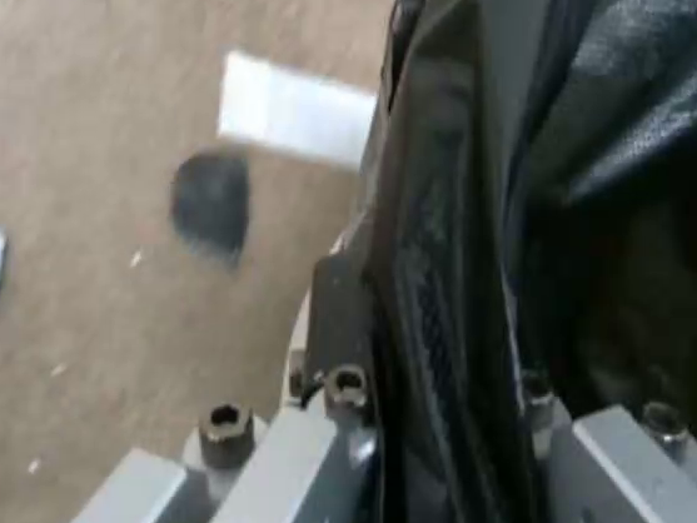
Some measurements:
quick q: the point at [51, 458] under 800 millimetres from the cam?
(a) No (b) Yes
b
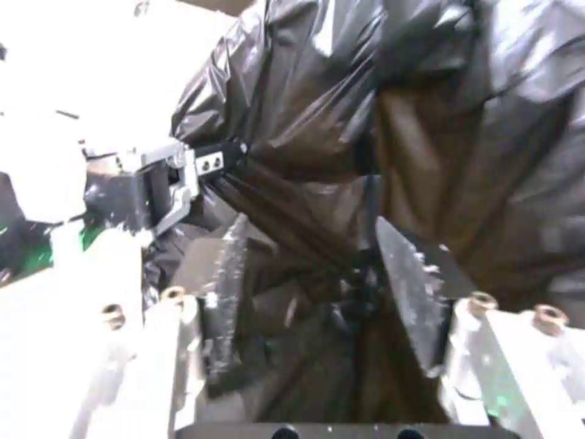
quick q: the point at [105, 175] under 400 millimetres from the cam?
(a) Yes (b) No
a
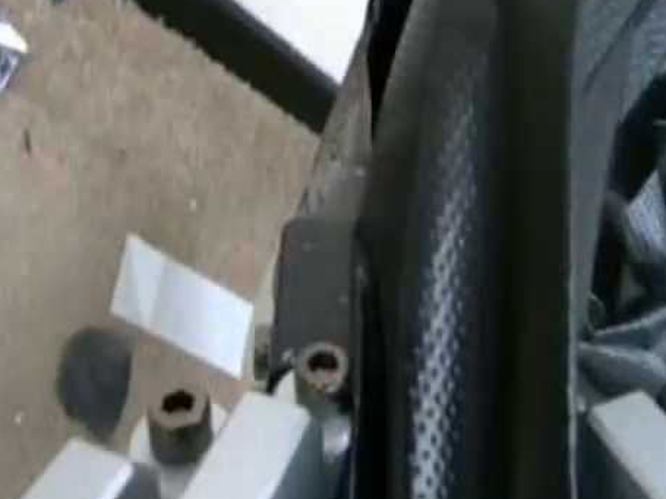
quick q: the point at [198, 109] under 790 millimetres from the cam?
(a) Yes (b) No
a
